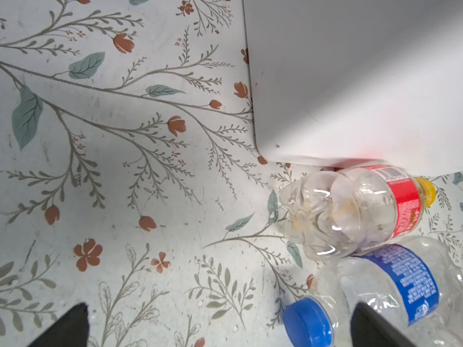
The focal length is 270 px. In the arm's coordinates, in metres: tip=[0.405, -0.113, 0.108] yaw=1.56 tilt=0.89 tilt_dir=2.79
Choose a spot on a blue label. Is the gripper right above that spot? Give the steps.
Blue label: at (406, 268)
Spot straight below the gripper: (161, 300)
Gap right in the picture ≈ 0.171 m
Gap up in the picture ≈ 0.018 m
Picture right, in the arm's axes = (cos(yaw), sin(yaw)) = (cos(1.56), sin(1.56)) = (0.011, 1.000)
Picture up, in the arm's axes = (-sin(yaw), cos(yaw)) = (-1.000, 0.011)
Move = gap right · picture right + gap up · picture up = 0.171 · (0.011, 1.000) + 0.018 · (-1.000, 0.011) = (-0.016, 0.171) m
Goal = tip + move = (0.405, -0.113) + (-0.016, 0.171) = (0.389, 0.058) m
Distance to move = √((-0.016)² + 0.171²) = 0.172 m
Lined up (within 0.02 m)? 0.172 ≥ 0.02, so no
